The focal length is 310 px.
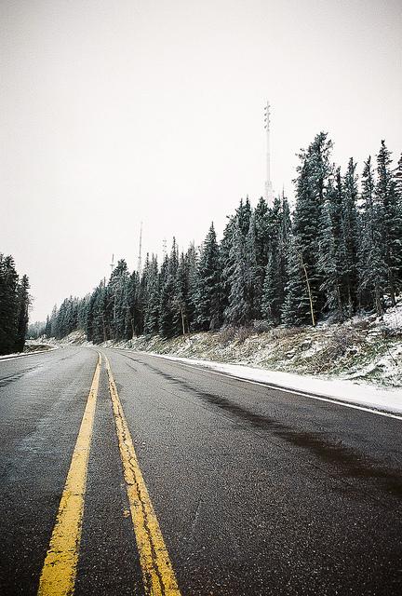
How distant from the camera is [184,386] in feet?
29.4

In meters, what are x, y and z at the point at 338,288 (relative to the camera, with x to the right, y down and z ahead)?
(10.90, -0.78, 24.25)

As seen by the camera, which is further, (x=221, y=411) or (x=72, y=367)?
(x=72, y=367)

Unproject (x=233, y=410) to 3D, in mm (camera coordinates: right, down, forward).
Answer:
(611, 2133, 5809)

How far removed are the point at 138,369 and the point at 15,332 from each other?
1735 inches

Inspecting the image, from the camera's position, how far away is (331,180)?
3100 centimetres

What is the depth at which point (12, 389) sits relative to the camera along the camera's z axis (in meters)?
7.65

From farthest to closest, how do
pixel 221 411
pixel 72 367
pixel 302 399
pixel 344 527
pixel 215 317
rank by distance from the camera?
pixel 215 317 > pixel 72 367 > pixel 302 399 > pixel 221 411 > pixel 344 527

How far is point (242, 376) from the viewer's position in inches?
476

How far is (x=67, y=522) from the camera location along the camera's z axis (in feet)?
6.54

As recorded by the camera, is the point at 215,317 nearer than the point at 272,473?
No

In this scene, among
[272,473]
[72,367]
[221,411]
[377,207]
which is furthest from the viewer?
[377,207]

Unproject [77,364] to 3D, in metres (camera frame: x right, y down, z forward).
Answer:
(-6.66, 3.59, 16.48)

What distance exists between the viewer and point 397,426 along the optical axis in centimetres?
488

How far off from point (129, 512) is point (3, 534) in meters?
0.76

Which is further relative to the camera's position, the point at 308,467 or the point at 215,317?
the point at 215,317

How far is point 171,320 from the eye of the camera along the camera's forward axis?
52.5 metres

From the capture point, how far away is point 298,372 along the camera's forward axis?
14.7 meters

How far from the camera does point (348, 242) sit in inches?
1105

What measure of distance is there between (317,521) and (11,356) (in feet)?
86.1

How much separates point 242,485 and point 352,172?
44768 millimetres

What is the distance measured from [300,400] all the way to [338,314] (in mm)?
19779

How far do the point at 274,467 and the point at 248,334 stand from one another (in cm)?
2569
